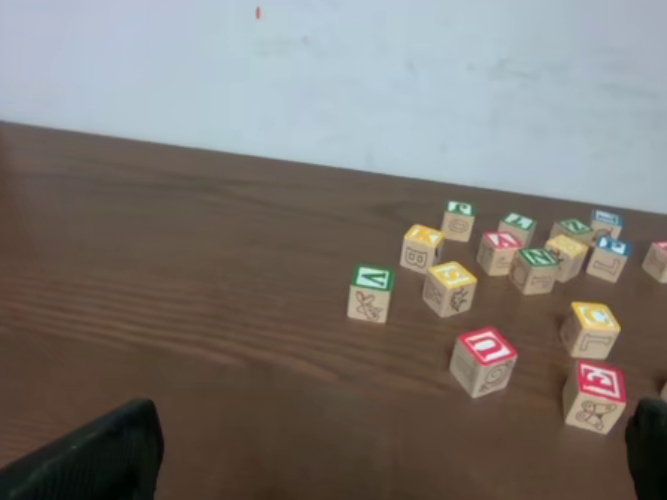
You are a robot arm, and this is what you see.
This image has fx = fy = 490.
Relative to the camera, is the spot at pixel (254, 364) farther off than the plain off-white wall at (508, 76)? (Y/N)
N.
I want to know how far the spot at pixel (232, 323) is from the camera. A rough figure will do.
37 cm.
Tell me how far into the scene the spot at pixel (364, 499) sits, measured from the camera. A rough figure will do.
25 cm.
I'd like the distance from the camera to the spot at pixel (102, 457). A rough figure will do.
8 cm.
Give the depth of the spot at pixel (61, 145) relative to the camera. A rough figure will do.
63 cm.
